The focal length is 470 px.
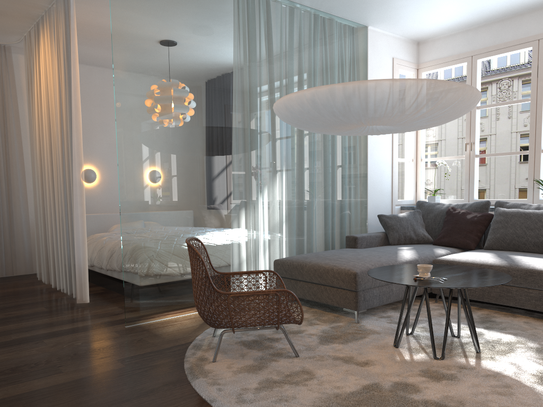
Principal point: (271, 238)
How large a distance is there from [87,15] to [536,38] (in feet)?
14.7

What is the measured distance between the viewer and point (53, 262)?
486 cm

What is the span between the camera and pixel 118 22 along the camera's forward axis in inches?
133

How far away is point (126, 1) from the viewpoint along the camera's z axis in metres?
3.41

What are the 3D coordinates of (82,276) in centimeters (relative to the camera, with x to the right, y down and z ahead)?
(-167, 34, 414)

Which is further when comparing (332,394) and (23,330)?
(23,330)

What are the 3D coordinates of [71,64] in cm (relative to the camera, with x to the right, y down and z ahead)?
(-176, -153, 413)

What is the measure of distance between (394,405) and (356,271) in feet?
4.70

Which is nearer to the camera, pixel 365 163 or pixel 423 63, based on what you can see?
pixel 365 163

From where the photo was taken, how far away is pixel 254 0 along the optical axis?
4.13 metres

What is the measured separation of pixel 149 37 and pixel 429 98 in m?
2.11

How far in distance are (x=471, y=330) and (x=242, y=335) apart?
4.84ft

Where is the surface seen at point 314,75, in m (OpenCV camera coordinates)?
(0.43, -1.62, 4.65)

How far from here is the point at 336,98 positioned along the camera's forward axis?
2.87 m

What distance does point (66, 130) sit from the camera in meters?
4.23

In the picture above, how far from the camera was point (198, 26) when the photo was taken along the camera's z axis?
3795mm

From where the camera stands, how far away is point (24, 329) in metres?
3.54

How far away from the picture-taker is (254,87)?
13.7ft

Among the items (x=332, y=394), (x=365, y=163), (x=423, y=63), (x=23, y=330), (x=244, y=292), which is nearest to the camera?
(x=332, y=394)

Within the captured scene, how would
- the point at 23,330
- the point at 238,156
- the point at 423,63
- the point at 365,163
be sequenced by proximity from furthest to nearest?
1. the point at 423,63
2. the point at 365,163
3. the point at 238,156
4. the point at 23,330

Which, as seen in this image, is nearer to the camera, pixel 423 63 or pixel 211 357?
pixel 211 357

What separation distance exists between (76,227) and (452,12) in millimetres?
4222

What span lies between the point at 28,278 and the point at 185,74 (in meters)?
3.57
